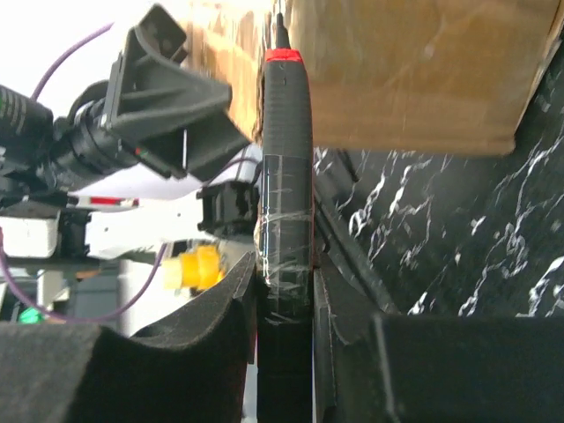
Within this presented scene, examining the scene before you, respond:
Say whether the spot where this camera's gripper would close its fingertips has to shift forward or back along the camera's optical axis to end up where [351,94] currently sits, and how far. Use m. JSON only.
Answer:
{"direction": "forward", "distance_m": 0.055}

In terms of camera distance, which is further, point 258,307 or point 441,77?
point 441,77

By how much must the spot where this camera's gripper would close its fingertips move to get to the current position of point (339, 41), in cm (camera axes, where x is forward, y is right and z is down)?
(3.8, 2.7, -10.3)

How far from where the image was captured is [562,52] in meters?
0.248

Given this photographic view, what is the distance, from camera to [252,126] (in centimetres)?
20.9

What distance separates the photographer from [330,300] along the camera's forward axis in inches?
3.65

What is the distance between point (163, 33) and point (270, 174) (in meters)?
0.281

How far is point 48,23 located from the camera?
0.615 meters

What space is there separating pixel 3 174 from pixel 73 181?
0.052m

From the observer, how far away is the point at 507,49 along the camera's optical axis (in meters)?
0.223

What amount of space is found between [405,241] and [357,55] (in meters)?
0.235

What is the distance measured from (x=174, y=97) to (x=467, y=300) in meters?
0.280

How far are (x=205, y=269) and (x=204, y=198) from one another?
47.4 cm

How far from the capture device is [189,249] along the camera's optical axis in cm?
102.0

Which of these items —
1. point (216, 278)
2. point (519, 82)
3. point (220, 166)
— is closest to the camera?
point (519, 82)

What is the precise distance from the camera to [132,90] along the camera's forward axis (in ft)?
0.916

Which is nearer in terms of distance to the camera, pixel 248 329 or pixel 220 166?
pixel 248 329

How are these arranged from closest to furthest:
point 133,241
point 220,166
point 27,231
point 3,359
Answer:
point 3,359 < point 220,166 < point 27,231 < point 133,241

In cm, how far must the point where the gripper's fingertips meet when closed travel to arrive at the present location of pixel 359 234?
32.1

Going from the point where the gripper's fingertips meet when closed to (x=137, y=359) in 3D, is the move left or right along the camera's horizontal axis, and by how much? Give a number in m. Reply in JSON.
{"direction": "left", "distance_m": 0.018}

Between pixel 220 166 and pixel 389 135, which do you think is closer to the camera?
pixel 389 135

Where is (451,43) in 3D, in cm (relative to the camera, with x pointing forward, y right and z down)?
(20.8, 9.5, -9.4)

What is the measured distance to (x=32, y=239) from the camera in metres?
0.503

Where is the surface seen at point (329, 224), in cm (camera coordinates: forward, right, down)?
(52.2, 6.5, 1.8)

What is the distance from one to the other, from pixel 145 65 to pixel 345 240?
30.3 cm

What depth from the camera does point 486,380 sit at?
0.096ft

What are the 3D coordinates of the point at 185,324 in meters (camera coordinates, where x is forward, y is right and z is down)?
(0.079, -0.019, 0.023)
